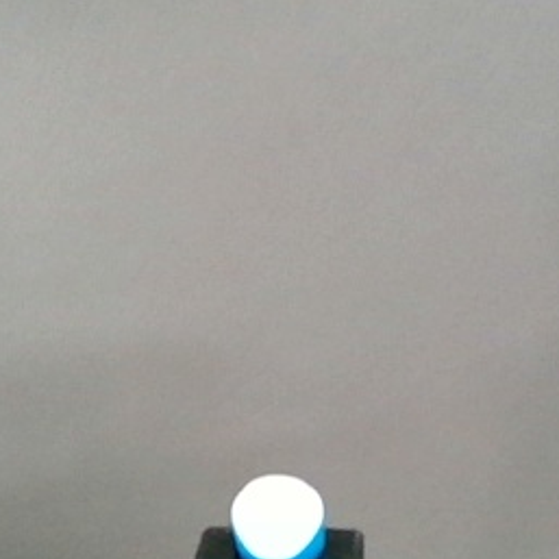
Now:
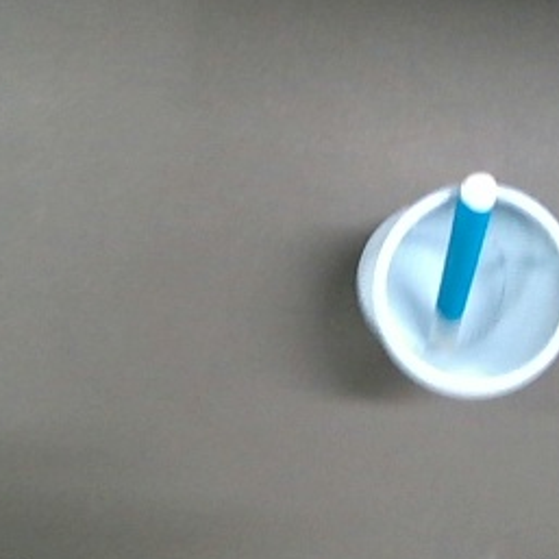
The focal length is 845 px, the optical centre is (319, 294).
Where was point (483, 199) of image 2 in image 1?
out of view
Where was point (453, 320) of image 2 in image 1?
out of view
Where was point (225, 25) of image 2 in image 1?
out of view
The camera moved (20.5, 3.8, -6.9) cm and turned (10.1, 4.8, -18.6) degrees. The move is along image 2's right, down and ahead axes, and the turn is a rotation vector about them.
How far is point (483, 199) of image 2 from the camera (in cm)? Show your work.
Same point in image 1: out of view, so can't triangulate
Estimated depth ≈ 33.5 cm
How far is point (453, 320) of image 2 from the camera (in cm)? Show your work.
Same point in image 1: out of view, so can't triangulate
Estimated depth ≈ 42.0 cm
